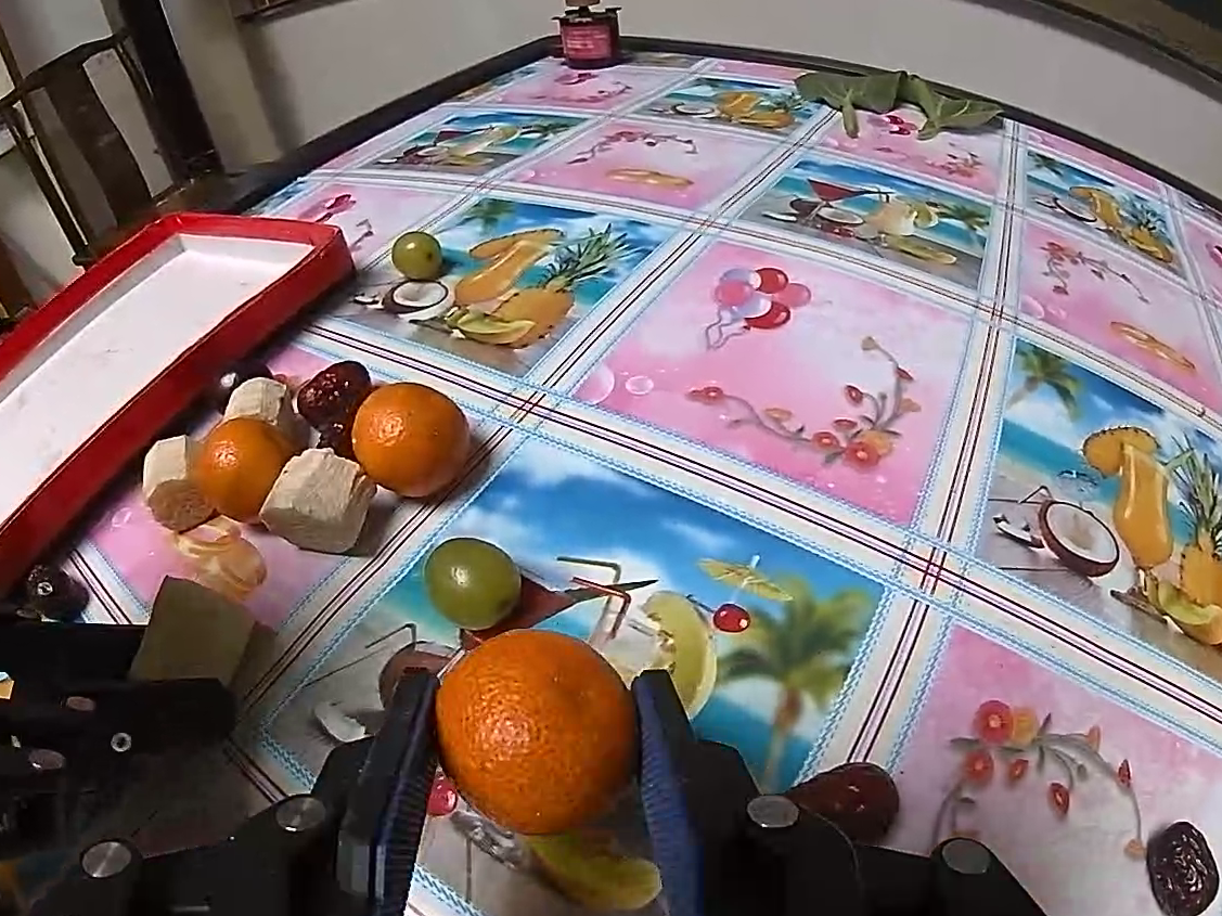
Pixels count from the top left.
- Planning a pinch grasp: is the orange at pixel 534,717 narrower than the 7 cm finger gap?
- Yes
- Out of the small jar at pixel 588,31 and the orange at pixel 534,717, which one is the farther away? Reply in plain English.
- The farther one is the small jar.
